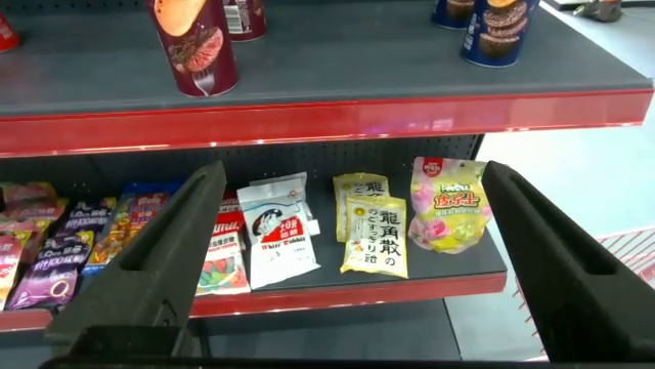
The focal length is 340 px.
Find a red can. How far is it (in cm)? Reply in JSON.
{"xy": [189, 19], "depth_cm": 28.7}
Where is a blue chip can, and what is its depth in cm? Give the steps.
Position in the image: (501, 16)
Edge pixels: (469, 20), (524, 37)
Size in the image = sqrt((524 - 469)**2 + (37 - 20)**2) = 58 px
True size ~ 6.2 cm
Distance from the camera = focal length * true size / size in the image = 340 * 6.2 / 58 = 36.3 cm
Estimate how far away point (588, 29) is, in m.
2.985
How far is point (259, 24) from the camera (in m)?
0.441
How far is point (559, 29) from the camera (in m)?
0.472
